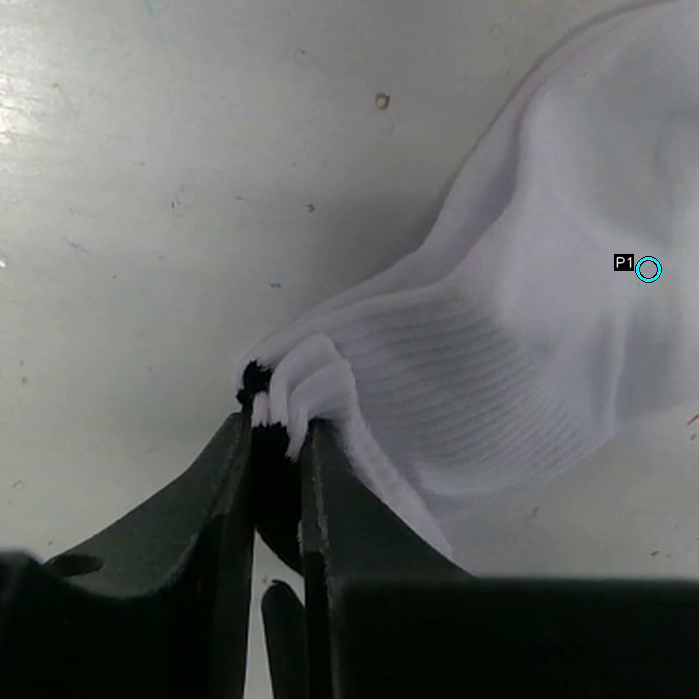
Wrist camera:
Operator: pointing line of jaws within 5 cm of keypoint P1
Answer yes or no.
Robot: no
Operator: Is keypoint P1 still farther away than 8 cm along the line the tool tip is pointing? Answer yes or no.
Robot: no
